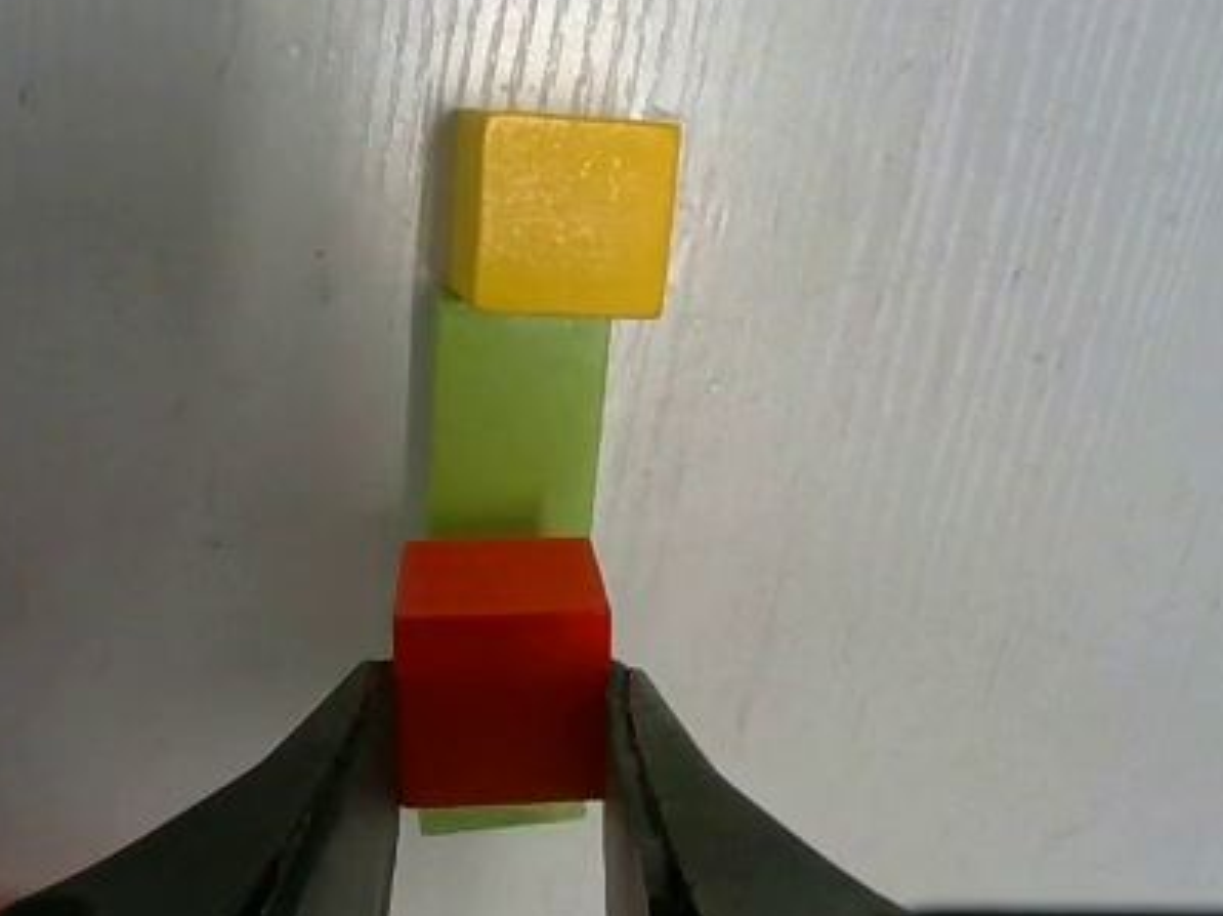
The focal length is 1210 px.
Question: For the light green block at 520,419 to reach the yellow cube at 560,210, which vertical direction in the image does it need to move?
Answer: Up

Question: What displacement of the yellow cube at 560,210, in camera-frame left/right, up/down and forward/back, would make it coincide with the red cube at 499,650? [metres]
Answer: Left by 0.007 m, then down by 0.054 m, then back by 0.004 m

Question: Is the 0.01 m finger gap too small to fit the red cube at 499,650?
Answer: Yep

